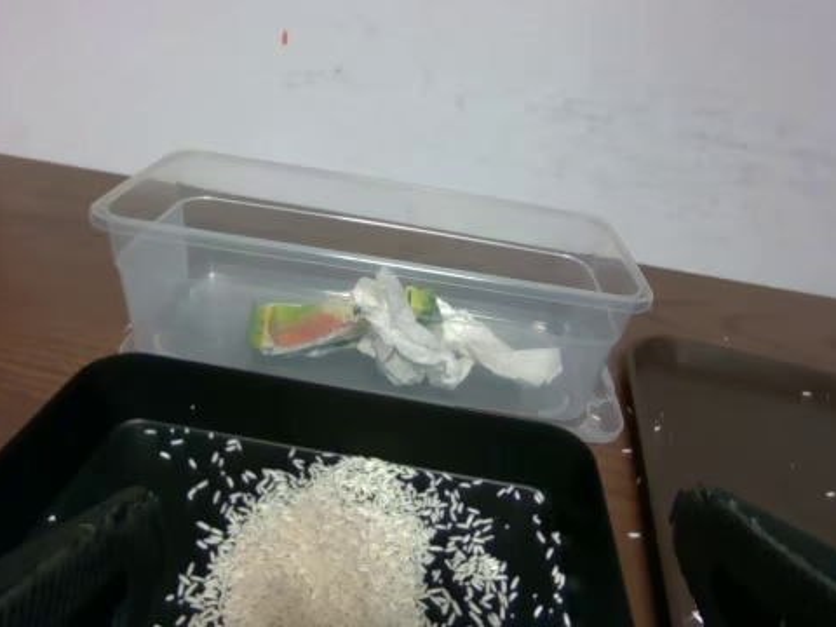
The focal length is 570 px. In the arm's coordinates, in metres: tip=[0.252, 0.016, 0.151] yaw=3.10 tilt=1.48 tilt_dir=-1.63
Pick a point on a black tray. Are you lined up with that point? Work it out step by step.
Black tray: at (82, 451)
Spot straight below the gripper: below the image
Gap right in the image ≈ -0.148 m
Gap up in the image ≈ 0.147 m
Image right, in the arm's axes = (cos(yaw), sin(yaw)) = (cos(3.10), sin(3.10)) = (-0.999, 0.042)
Image up, in the arm's axes = (-sin(yaw), cos(yaw)) = (-0.042, -0.999)
Move = gap right · image right + gap up · image up = -0.148 · (-0.999, 0.042) + 0.147 · (-0.042, -0.999) = (0.142, -0.153) m
Target = tip + move = (0.252, 0.016) + (0.142, -0.153) = (0.394, -0.137) m
Length of the move = √(0.142² + (-0.153)²) = 0.209 m
Lined up (within 0.02 m)? 0.209 ≥ 0.02, so no
